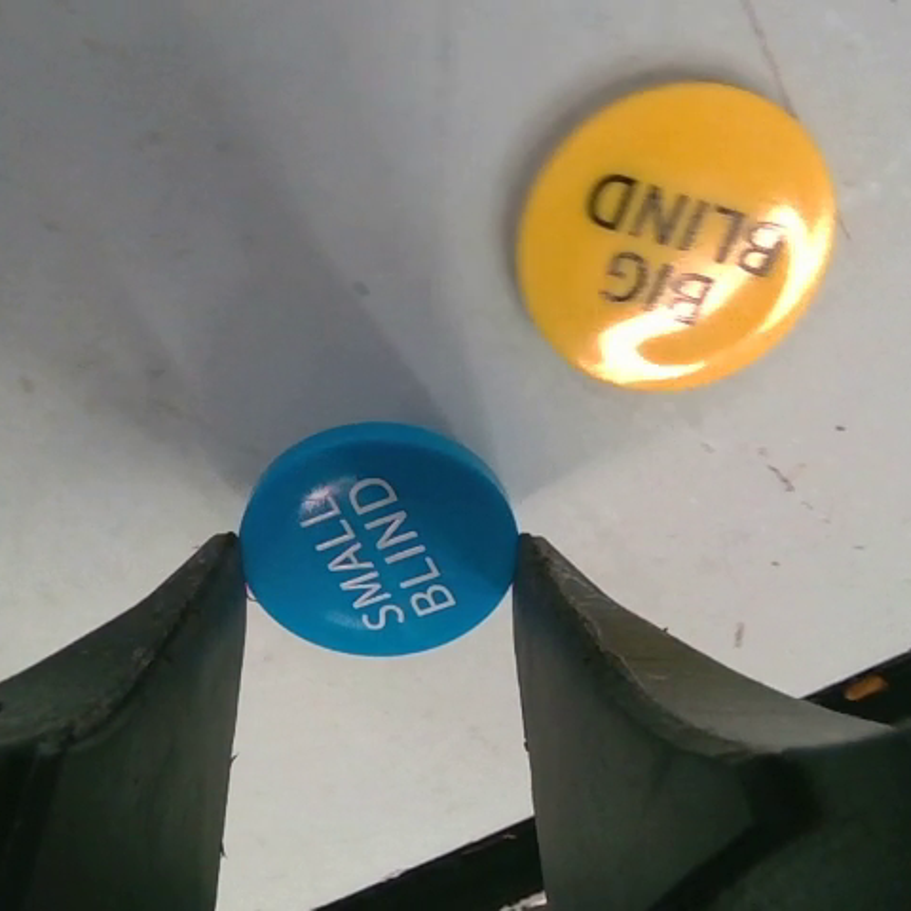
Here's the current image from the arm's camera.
Edge to edge, the yellow disc at (x=678, y=217) spans 50mm.
The real width of the blue disc at (x=376, y=526) is roughly 48mm.
